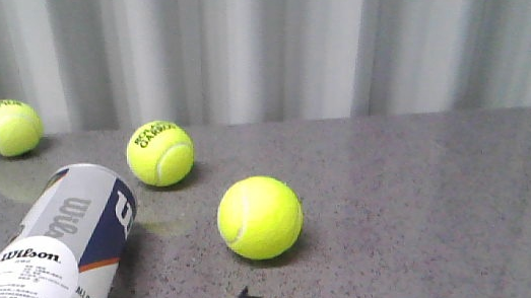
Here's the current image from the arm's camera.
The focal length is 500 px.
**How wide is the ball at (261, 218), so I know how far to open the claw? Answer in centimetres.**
6.5 cm

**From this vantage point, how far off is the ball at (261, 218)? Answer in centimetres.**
35.8 cm

